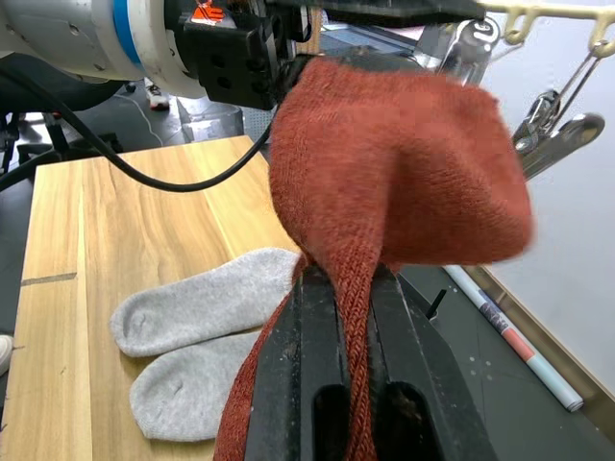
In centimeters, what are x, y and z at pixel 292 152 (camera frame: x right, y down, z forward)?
(-0.4, -1.9, 9.3)

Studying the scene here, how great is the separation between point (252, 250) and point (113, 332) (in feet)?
0.519

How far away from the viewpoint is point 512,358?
3.555 ft

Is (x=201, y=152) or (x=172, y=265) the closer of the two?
(x=172, y=265)

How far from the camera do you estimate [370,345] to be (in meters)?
0.066

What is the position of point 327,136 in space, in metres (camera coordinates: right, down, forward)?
(0.005, -0.022, 0.091)

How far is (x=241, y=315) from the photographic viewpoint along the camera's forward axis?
33.8cm

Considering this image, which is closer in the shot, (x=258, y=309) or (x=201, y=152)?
(x=258, y=309)

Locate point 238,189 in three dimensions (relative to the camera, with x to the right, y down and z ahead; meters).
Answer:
(-0.092, -0.053, 0.498)

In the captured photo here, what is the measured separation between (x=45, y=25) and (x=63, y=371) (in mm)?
253

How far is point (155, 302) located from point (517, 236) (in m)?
0.314

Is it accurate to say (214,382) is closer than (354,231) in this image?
No

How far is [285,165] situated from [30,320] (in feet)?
1.152

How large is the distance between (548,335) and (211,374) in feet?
3.480

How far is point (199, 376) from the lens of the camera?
0.288m

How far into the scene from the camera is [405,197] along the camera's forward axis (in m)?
0.091

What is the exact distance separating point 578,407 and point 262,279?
1.061m

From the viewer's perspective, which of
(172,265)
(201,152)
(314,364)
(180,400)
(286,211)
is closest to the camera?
(314,364)

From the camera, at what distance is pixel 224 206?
469 mm

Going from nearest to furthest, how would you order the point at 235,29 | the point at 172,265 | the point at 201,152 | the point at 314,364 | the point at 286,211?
1. the point at 314,364
2. the point at 286,211
3. the point at 235,29
4. the point at 172,265
5. the point at 201,152

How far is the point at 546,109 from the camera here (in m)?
0.154

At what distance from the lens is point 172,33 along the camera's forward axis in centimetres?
17.4

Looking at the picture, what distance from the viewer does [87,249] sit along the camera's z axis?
0.401m
